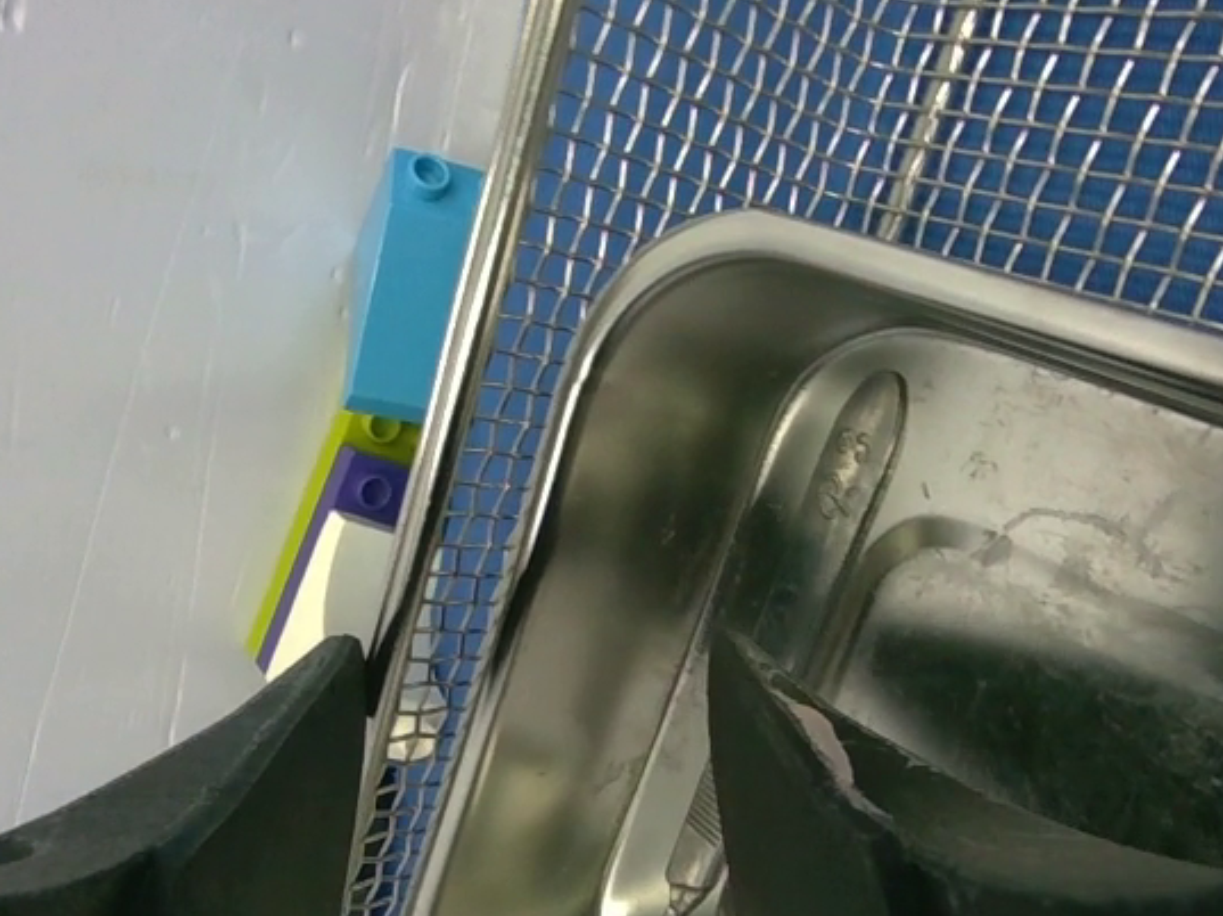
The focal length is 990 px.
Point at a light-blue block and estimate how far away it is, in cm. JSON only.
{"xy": [417, 226], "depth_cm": 21.5}
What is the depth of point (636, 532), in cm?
16.1
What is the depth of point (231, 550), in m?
0.256
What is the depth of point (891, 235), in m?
0.156
